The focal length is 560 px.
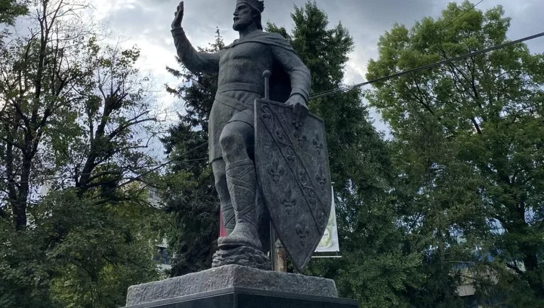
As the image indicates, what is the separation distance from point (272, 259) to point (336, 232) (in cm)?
1011

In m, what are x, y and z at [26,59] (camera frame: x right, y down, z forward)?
(-7.16, -2.75, 16.23)

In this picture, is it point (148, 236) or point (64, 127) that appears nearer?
point (64, 127)

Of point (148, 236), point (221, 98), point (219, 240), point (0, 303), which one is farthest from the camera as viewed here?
point (148, 236)

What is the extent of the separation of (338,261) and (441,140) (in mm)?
6239

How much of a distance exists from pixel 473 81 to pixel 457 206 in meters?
6.67

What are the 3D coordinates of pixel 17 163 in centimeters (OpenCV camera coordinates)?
(-712, 28, 1558)

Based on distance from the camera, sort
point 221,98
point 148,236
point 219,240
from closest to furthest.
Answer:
1. point 219,240
2. point 221,98
3. point 148,236

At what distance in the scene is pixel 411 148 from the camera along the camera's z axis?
2166 centimetres

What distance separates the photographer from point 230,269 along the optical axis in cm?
358

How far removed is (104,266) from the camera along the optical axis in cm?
1739

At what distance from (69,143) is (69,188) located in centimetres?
157

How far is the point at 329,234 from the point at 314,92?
714cm

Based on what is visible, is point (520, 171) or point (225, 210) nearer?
point (225, 210)

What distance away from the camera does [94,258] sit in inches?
609

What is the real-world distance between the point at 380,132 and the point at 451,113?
3.16 metres

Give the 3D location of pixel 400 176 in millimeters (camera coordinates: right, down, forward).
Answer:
(5132, 882, 22250)

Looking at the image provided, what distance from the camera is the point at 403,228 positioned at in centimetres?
2077

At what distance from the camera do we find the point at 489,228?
20391mm

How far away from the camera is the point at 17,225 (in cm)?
1508

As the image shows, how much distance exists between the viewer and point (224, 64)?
5023mm

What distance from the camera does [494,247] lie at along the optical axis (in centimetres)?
1995
